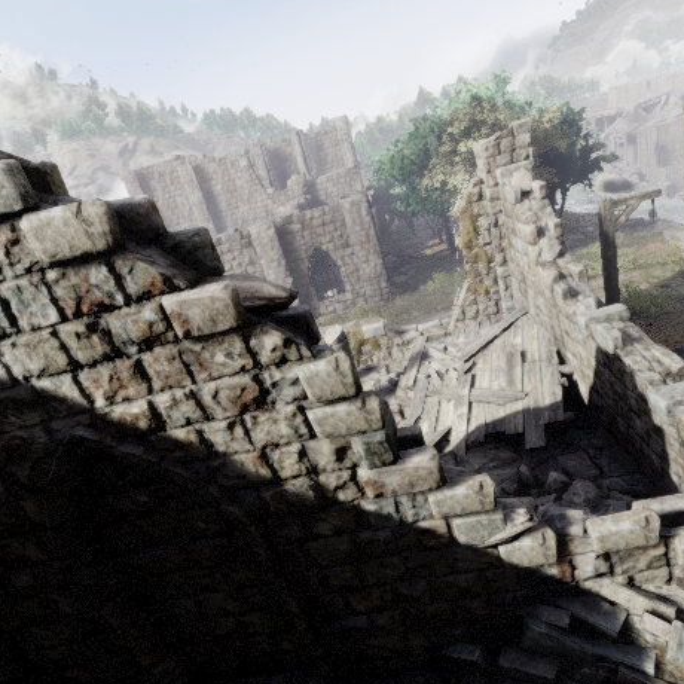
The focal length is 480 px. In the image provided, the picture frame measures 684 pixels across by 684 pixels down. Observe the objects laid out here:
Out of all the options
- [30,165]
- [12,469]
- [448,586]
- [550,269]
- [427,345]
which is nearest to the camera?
[30,165]

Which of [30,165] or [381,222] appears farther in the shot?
[381,222]

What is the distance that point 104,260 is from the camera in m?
4.02

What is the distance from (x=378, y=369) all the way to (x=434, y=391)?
3.14 meters

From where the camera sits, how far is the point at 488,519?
4.83 m

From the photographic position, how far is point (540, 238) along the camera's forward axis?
1056 cm

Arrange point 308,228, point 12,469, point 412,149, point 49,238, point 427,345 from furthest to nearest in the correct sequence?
point 412,149
point 308,228
point 427,345
point 12,469
point 49,238

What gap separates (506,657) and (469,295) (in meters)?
10.2

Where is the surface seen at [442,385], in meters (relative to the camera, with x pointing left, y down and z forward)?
(-2.51, 1.08, 11.60)

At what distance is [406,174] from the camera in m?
33.2

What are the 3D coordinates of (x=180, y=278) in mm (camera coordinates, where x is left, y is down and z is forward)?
(1344, -533, 4142)

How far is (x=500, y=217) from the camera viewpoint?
12618 millimetres

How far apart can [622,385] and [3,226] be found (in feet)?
26.9

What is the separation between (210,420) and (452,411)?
7.28m

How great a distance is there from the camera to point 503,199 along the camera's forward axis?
12.1 m

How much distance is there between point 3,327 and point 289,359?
94.6 inches

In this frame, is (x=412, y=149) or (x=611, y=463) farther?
(x=412, y=149)

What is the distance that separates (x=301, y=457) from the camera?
4672 mm

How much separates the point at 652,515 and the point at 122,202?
590cm

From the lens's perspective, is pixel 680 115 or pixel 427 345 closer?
pixel 427 345

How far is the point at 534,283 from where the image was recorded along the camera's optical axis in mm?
11129

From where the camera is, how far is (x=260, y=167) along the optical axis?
51.2 m

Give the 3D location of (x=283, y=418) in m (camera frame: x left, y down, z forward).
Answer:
(0.53, 0.72, 4.52)
